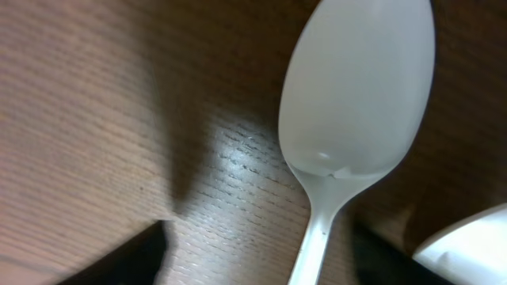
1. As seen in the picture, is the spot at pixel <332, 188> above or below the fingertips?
In the picture, the spot at pixel <332, 188> is above the fingertips.
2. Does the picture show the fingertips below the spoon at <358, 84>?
Yes.
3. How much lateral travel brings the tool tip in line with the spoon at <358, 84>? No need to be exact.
Approximately 1 inch to the right.
